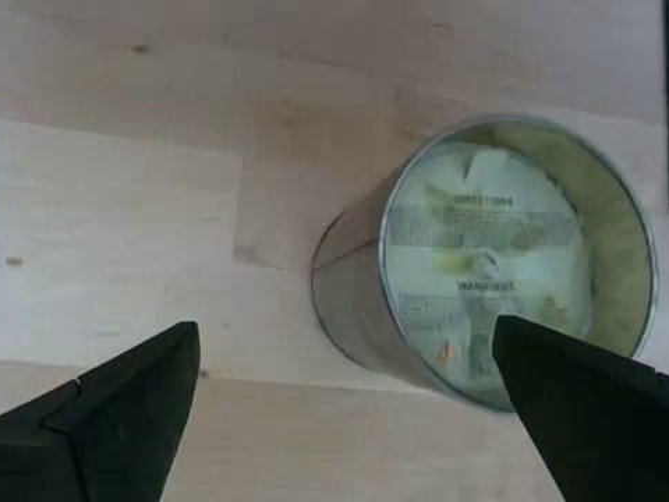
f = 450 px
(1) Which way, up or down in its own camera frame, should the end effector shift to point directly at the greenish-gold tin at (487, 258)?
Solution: up
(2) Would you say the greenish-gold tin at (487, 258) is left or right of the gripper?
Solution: right
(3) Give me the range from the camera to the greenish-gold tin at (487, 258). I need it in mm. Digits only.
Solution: 126
